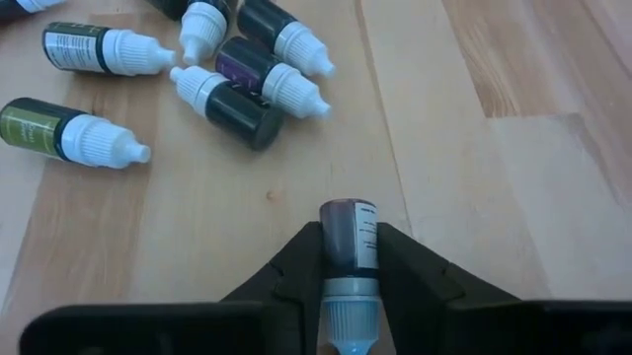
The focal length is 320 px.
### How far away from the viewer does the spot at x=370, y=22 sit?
Approx. 15.9 centimetres.

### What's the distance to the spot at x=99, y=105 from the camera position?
Approx. 13.0 centimetres.

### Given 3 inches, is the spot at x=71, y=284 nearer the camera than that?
No.

